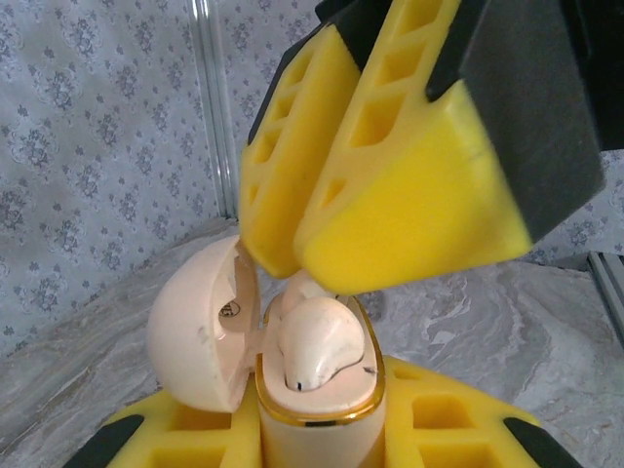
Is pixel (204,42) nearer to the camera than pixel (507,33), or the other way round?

Pixel (507,33).

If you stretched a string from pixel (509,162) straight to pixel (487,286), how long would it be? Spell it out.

Fifty-seven centimetres.

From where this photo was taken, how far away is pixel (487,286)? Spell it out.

Fifty-eight centimetres.

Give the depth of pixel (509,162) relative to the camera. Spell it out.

Six centimetres.

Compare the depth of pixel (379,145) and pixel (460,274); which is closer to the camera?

Pixel (379,145).

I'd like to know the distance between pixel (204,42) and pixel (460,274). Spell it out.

Sixty-four centimetres.

